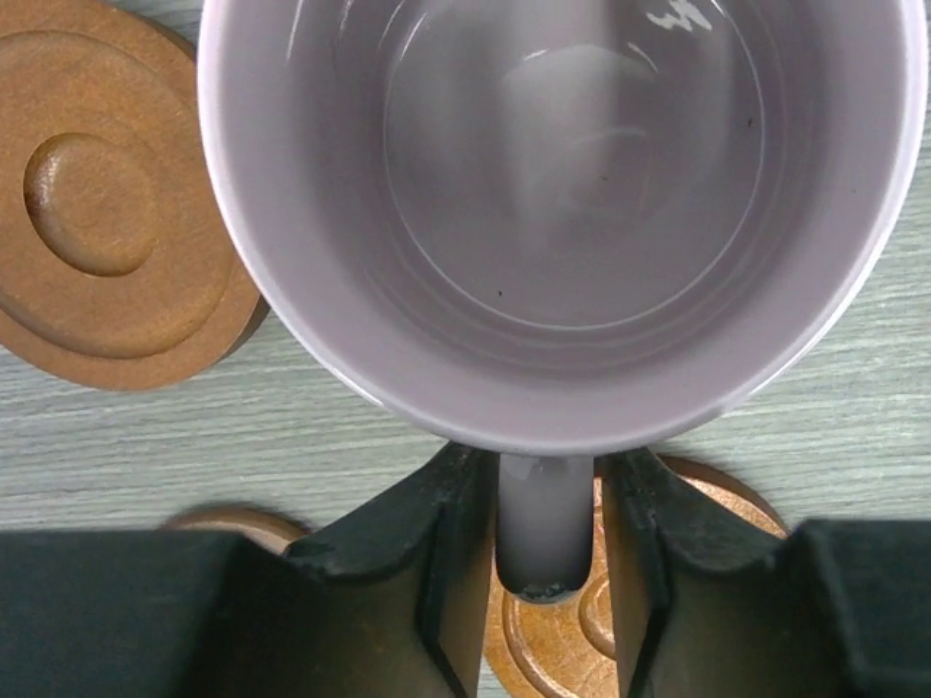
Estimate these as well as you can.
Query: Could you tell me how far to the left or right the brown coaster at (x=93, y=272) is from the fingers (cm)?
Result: Left 13.6 centimeters
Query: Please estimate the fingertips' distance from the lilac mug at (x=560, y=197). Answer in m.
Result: ~0.054 meters
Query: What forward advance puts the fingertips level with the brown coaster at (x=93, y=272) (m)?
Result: ~0.056 meters
